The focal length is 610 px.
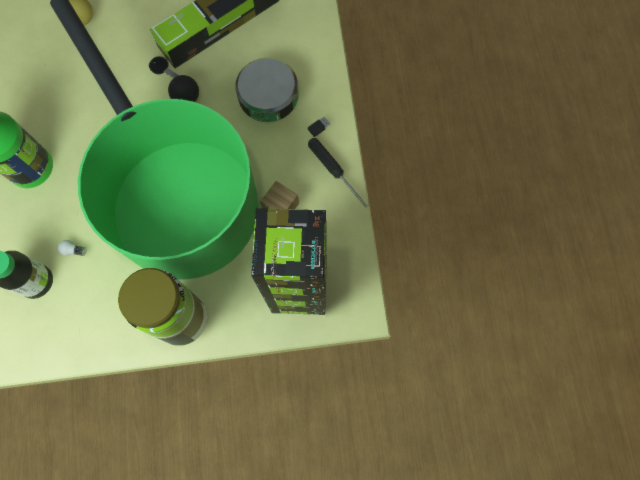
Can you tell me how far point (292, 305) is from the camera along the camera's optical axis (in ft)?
2.36

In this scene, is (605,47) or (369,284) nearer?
(369,284)

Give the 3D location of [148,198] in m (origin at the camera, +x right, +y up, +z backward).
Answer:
(-0.229, 0.056, -0.822)

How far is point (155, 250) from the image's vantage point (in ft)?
2.63

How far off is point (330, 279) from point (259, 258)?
0.23 metres

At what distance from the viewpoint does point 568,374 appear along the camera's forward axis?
1.42m

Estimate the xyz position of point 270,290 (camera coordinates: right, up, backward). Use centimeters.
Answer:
(-5.1, -5.3, -63.9)

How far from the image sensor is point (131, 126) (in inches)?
30.06

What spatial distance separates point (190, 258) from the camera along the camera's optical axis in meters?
0.70

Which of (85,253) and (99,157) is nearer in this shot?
(99,157)

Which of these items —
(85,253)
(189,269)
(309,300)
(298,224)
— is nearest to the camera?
(298,224)

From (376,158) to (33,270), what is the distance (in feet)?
3.27

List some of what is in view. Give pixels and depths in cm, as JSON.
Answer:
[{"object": "can", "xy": [267, 89], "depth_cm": 83.0}, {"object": "cube", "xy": [279, 198], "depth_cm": 78.6}]

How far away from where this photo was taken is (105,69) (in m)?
0.74

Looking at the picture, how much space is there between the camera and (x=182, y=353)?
76.8cm

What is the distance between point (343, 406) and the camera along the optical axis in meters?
1.41

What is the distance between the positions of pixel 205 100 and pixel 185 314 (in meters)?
0.34

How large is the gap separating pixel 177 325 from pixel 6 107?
45.1cm
